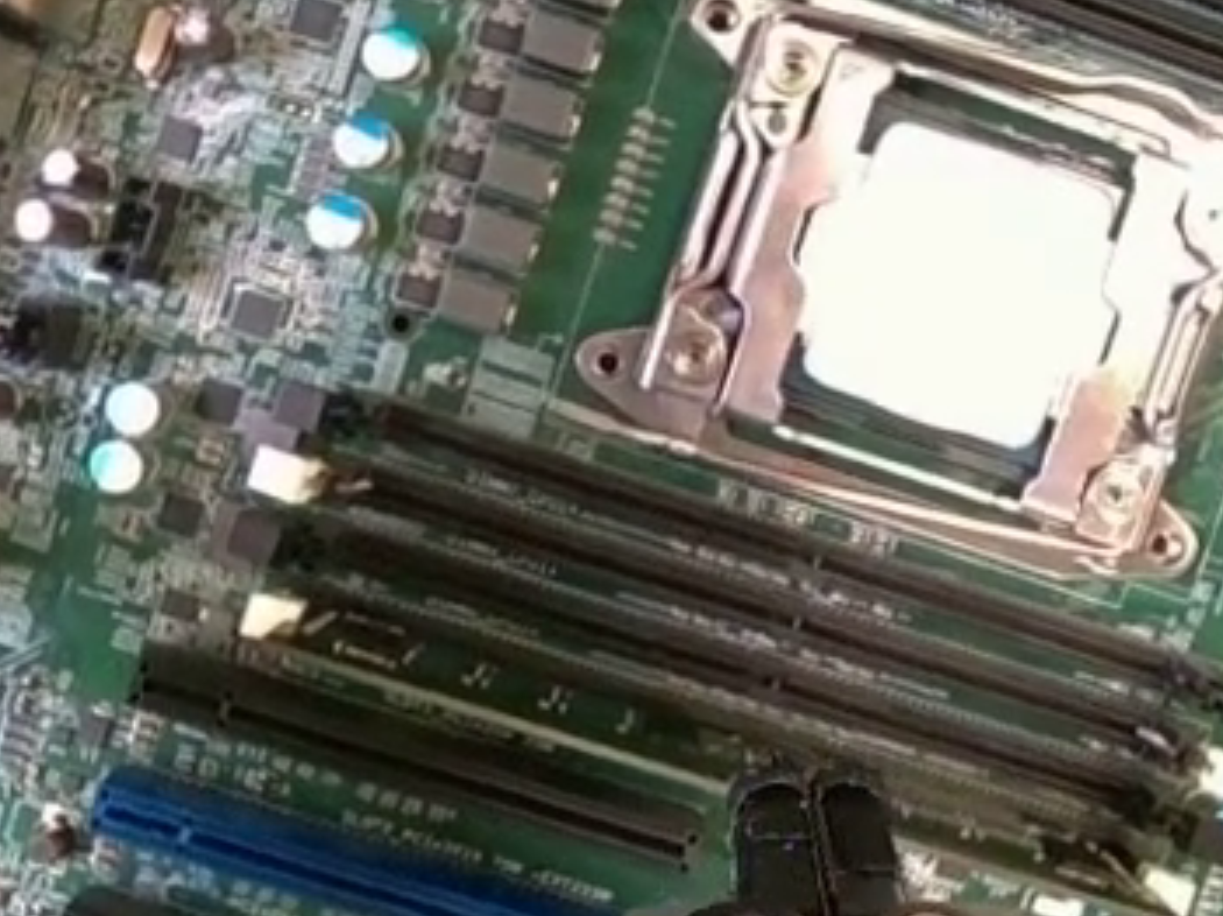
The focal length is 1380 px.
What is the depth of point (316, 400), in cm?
19.4
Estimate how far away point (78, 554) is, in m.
0.213
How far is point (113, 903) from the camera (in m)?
0.212
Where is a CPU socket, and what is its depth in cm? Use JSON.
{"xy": [945, 284], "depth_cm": 20.9}
